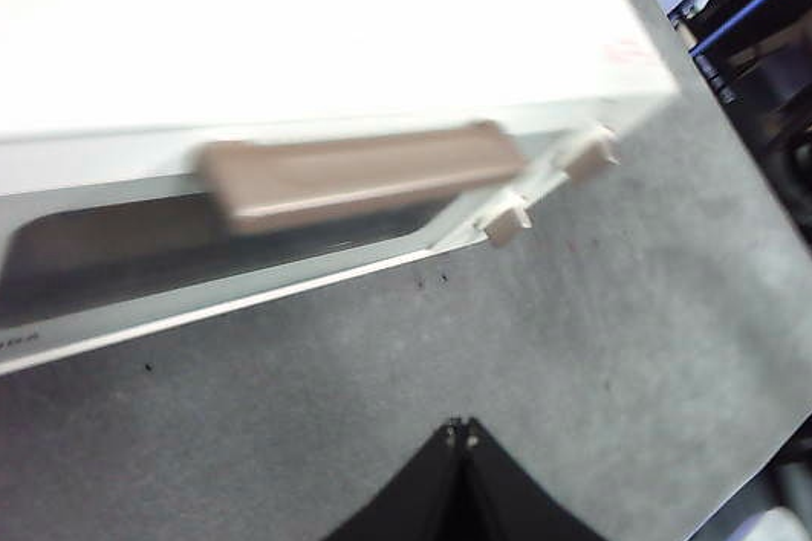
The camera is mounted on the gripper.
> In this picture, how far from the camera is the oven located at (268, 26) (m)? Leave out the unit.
0.214
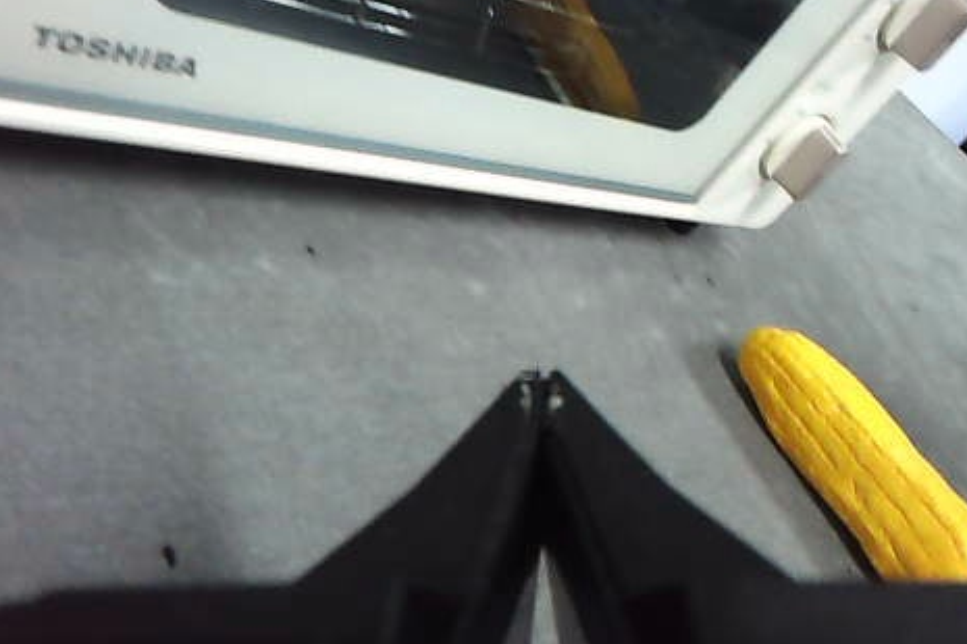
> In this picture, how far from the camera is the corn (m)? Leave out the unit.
0.354
